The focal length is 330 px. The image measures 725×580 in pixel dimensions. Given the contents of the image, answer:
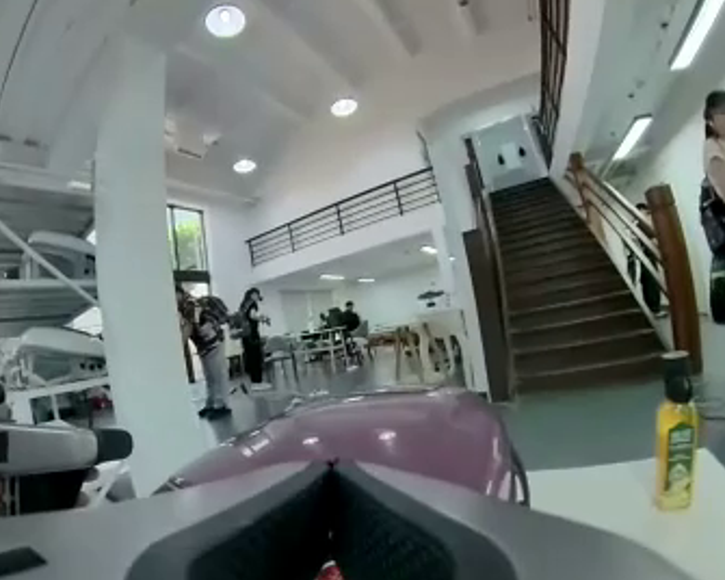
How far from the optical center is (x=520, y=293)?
11.036 feet

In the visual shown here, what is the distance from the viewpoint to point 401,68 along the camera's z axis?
6.840 meters

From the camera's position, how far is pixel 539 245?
3.935m

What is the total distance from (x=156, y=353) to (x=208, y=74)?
6540 millimetres

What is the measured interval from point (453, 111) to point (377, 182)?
232.9cm

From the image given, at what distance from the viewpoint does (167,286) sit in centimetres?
120.5

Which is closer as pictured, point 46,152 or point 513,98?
point 46,152

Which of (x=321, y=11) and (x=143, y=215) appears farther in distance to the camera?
(x=321, y=11)

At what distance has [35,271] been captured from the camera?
984 millimetres

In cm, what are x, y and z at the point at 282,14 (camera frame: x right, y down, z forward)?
(-132.2, -489.5, 469.9)

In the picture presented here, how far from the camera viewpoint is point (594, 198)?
137.95 inches

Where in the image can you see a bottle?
[680, 453]

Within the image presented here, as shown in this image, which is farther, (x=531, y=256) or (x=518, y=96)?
(x=518, y=96)

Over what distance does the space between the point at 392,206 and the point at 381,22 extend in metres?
3.828

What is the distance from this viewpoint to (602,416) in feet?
5.389

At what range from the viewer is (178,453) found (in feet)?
3.631

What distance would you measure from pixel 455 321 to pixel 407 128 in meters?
5.843

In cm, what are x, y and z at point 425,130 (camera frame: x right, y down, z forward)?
(148.9, -370.0, 719.6)
